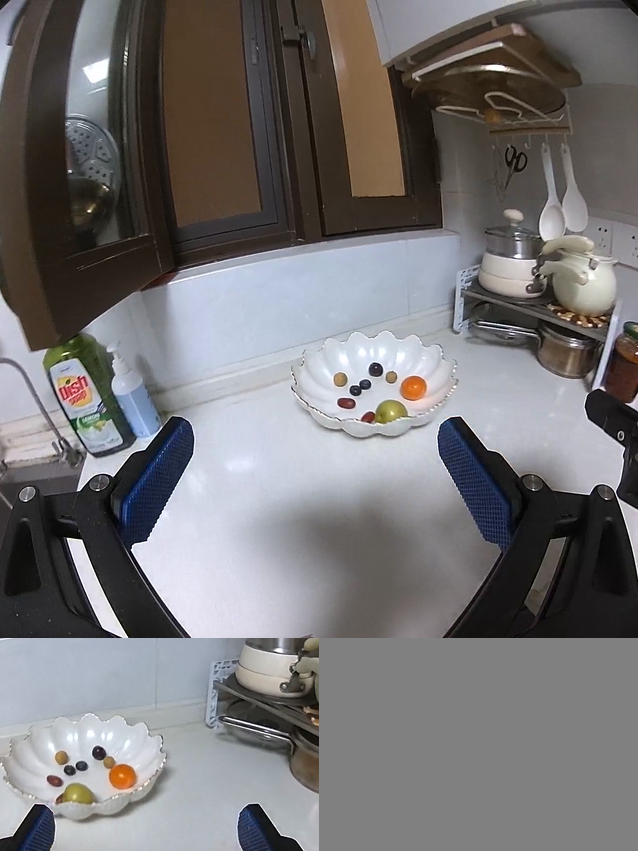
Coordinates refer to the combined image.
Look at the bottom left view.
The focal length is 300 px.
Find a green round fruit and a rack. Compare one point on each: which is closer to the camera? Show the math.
Green round fruit: pixel (77, 794), depth ≈ 40.8 cm
Rack: pixel (287, 710), depth ≈ 50.5 cm
Compare the depths: 40.8 < 50.5
Answer: green round fruit
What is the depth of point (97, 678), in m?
0.63
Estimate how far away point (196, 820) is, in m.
0.44
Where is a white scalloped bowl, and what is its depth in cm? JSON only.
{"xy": [142, 738], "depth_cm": 56.8}
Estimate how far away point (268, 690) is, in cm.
54.0
